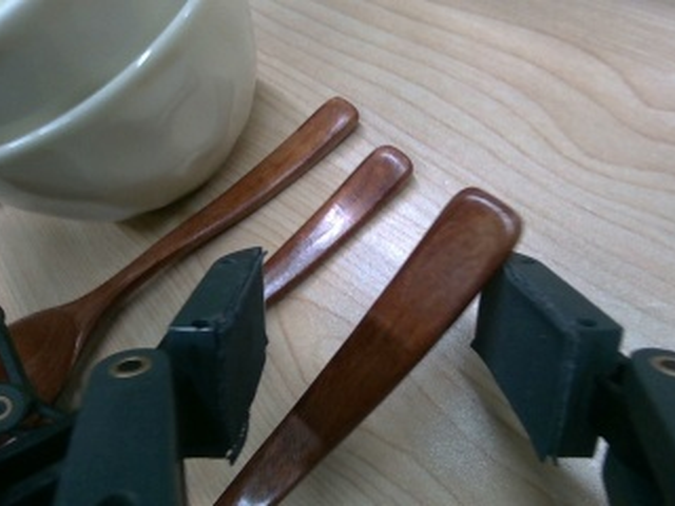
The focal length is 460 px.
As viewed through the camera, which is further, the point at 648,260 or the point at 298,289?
the point at 298,289

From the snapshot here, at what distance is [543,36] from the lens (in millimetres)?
161

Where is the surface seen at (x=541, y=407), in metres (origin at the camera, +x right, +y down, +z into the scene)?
(0.034, 0.026, 0.076)

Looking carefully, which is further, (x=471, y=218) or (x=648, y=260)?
(x=648, y=260)

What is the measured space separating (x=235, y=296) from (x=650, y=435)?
6.3 centimetres

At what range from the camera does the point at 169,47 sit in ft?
0.364

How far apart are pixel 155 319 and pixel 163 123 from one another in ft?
0.213

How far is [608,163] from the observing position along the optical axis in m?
0.133

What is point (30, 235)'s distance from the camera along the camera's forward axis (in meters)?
0.189

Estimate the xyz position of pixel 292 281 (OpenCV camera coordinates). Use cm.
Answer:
(-1.4, 0.9, 14.2)

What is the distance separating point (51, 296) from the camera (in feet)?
0.562

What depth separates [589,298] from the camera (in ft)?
0.385

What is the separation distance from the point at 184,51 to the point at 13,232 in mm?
134

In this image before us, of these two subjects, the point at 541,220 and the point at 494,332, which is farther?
the point at 541,220

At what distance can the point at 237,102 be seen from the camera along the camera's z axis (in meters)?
0.149

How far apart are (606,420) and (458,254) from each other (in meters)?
0.036

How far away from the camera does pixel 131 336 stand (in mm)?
151

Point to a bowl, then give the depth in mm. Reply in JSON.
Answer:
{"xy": [89, 117], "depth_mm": 107}
